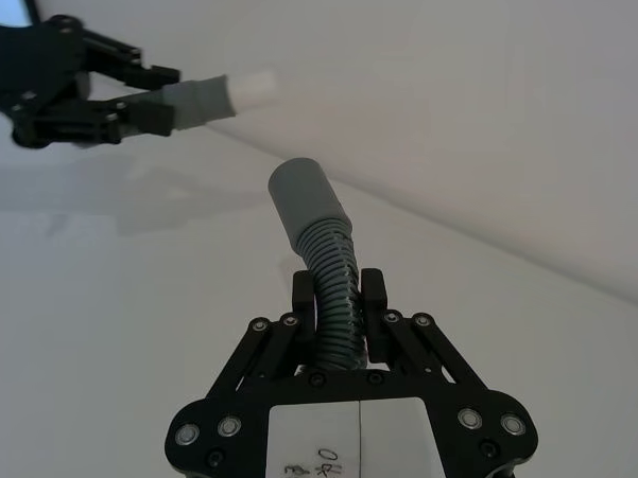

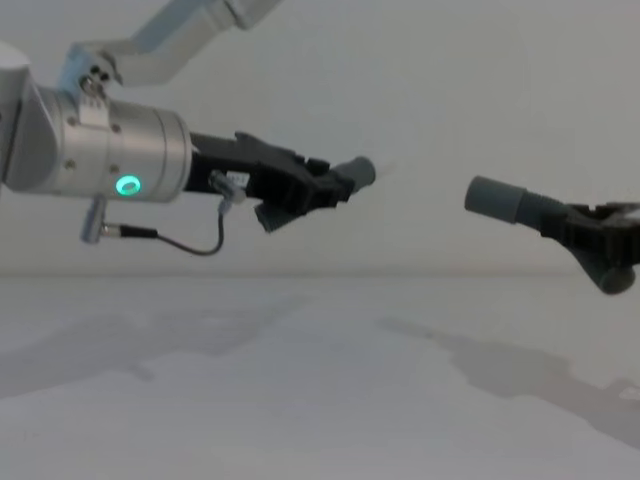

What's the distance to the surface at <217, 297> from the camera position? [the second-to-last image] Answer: 0.311 metres
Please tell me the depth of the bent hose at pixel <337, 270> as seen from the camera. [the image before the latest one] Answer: 0.161 metres
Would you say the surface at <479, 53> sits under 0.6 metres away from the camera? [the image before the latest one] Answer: Yes
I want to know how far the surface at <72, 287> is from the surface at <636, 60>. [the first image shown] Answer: 0.407 metres
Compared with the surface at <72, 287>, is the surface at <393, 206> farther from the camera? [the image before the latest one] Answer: Yes
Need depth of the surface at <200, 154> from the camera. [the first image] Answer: 0.492 metres
